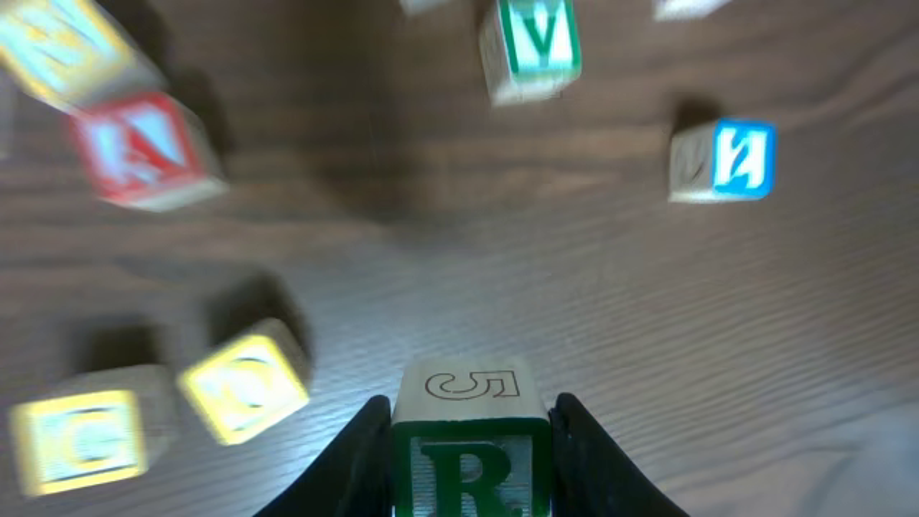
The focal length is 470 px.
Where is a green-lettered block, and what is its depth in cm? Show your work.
Position in the image: (527, 38)
Edges: (482, 54), (579, 43)
Span in the image = sqrt((579 - 482)^2 + (54 - 43)^2) = 98 px
Physical span ≈ 3.9 cm
Distance = focal length * physical span / span in the image = 470 * 3.9 / 98 = 18.7 cm
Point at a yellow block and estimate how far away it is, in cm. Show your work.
Position in the image: (78, 435)
Edges: (71, 397), (87, 486)
Span in the image = sqrt((87 - 71)^2 + (486 - 397)^2) = 90 px
Physical span ≈ 2.9 cm
Distance = focal length * physical span / span in the image = 470 * 2.9 / 90 = 15.1 cm
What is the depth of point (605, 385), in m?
0.222
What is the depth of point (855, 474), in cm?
26.2
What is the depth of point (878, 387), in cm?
26.2
